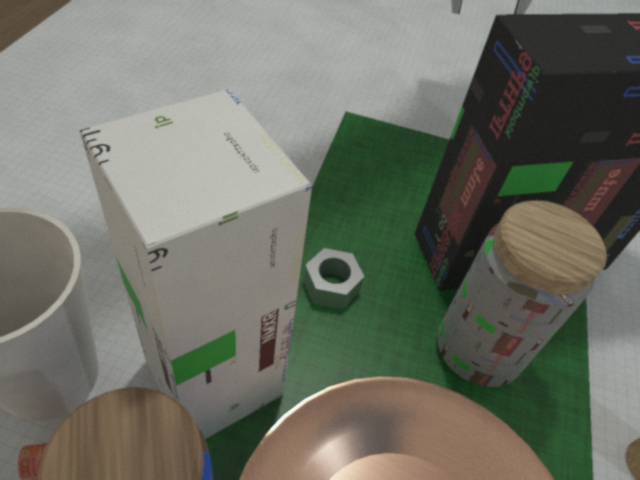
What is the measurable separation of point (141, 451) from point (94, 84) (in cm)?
45.2

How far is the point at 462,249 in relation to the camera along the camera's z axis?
0.391 meters

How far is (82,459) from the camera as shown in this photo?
7.87 inches

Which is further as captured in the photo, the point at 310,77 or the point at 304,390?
the point at 310,77

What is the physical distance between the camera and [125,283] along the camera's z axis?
29.0cm

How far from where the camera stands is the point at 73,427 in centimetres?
20.7

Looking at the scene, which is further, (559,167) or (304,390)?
(304,390)

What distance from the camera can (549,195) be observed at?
0.363 meters

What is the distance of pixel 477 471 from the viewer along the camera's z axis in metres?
0.335

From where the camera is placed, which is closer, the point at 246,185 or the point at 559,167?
the point at 246,185

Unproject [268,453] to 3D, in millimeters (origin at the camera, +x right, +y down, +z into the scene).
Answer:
(-30, 124, 317)

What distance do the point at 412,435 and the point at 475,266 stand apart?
11.4 centimetres

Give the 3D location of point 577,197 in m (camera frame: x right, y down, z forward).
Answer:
(0.175, -0.029, 0.372)

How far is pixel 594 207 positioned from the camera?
386 mm

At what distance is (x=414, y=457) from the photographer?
34.1cm

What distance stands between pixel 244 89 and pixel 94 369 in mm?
338

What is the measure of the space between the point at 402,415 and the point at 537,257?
133 mm
